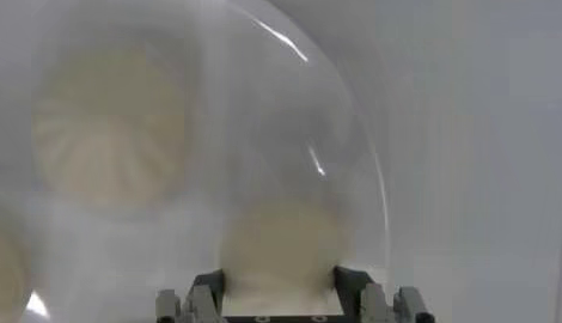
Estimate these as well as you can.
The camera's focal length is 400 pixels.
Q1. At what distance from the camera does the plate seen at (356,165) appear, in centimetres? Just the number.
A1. 24.4

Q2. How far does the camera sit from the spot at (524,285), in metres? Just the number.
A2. 0.321

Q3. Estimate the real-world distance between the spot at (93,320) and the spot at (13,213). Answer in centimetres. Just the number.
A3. 7.2

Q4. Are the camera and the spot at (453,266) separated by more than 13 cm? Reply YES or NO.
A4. YES.

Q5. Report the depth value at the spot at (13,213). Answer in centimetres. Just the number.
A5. 19.6

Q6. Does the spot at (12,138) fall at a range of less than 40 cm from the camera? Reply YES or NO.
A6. YES.

